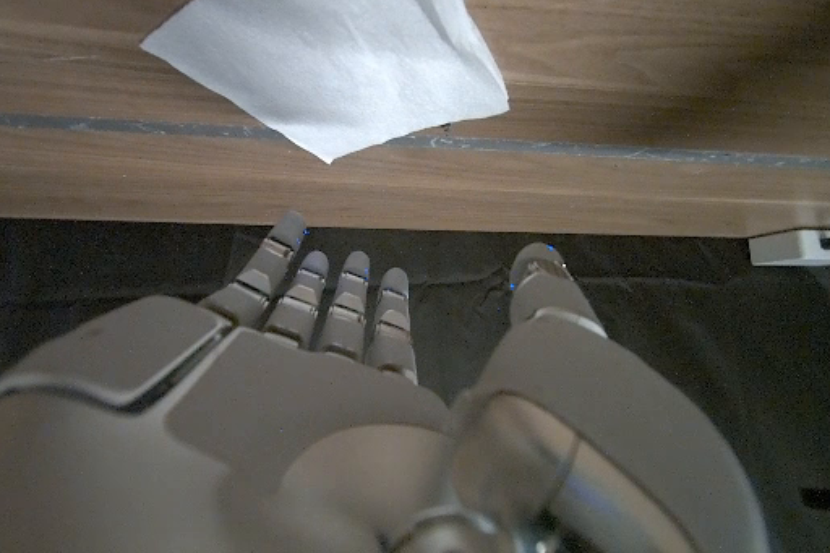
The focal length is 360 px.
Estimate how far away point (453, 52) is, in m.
0.190
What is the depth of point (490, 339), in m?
0.543
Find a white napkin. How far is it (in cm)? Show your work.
Pixel: (346, 52)
Endpoints: (172, 65), (495, 65)
Span in the image = 495 - 172 = 323 px
Physical span ≈ 17.7 cm
Depth = focal length * physical span / span in the image = 360 * 17.7 / 323 = 19.7 cm
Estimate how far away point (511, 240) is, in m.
0.560
